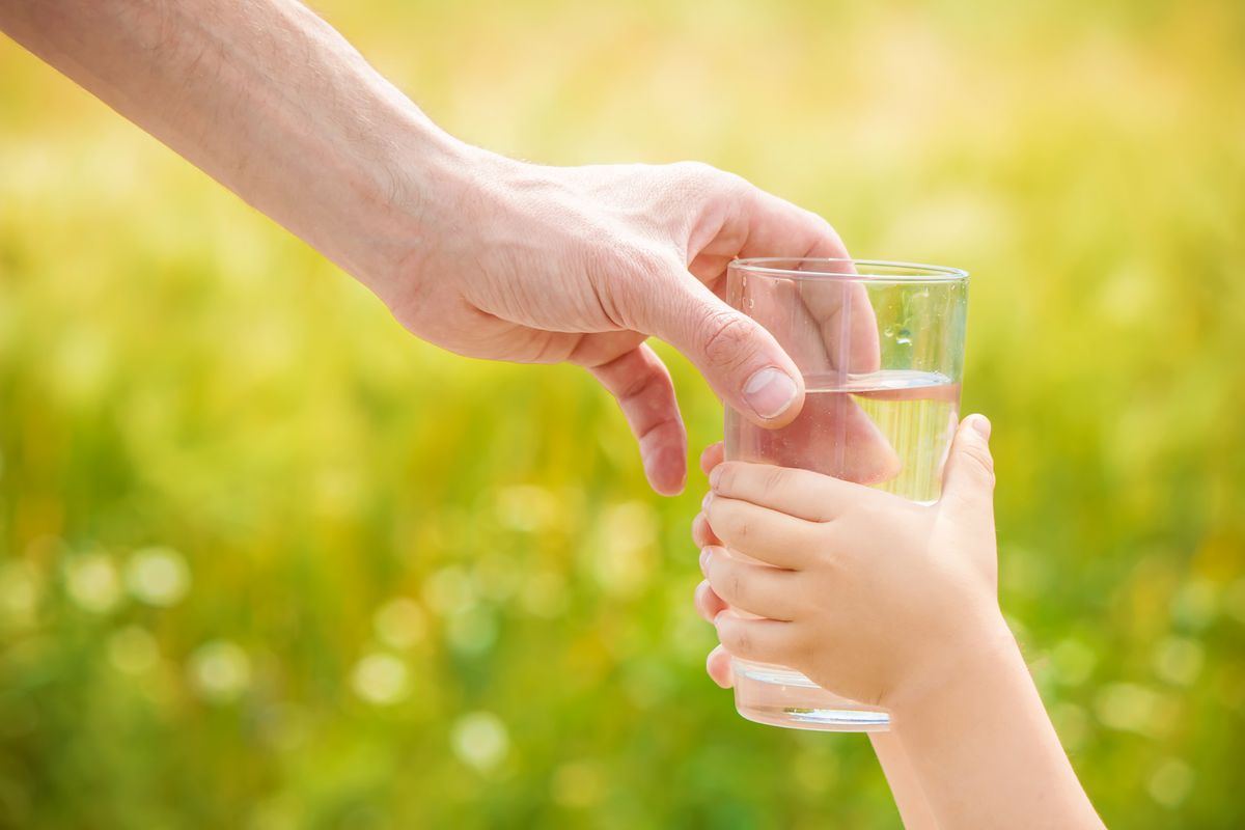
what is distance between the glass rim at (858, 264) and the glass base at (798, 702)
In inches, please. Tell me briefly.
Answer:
Approximately 5.2 inches.
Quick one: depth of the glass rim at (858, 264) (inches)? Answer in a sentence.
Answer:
The camera is 22.0 inches from the glass rim at (858, 264).
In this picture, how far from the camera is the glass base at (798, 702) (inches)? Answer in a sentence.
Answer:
That's 21.3 inches.
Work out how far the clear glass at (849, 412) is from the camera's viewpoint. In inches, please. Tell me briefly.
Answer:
About 20.7 inches.
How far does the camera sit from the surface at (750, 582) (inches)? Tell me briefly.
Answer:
Maybe 20.8 inches.
